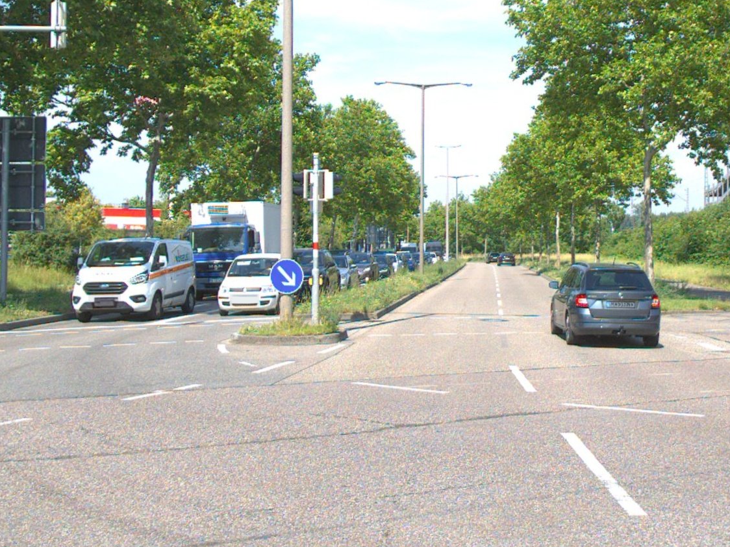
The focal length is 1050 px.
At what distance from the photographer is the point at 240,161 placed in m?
51.1

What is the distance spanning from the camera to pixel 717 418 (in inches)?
394

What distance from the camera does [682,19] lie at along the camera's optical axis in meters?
30.6

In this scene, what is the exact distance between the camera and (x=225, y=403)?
448 inches

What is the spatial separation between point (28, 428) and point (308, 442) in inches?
107

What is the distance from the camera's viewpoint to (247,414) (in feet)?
34.5

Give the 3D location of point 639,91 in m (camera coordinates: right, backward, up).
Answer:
(8.27, -30.96, 5.23)

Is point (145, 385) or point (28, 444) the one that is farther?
point (145, 385)

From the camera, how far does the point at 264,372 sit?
14.4m

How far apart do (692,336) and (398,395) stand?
11.3m

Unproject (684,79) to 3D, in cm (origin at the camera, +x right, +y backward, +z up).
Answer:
(934, -2999, 542)

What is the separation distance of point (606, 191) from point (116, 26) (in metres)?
35.2

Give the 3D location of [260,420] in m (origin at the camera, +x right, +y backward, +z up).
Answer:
(-0.98, -10.07, -1.33)

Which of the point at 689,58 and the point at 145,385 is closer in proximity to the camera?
the point at 145,385

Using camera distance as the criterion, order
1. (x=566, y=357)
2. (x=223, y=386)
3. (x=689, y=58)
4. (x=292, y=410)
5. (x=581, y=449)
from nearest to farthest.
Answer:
(x=581, y=449), (x=292, y=410), (x=223, y=386), (x=566, y=357), (x=689, y=58)

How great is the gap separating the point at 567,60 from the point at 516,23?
5.29 m

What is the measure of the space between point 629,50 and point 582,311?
64.8 ft

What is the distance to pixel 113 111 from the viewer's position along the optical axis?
121 feet

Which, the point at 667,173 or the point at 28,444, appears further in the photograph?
the point at 667,173

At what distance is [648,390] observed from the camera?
39.7ft

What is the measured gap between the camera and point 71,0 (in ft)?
75.9

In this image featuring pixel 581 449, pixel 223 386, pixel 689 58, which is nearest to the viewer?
pixel 581 449

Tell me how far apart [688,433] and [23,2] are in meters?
20.3
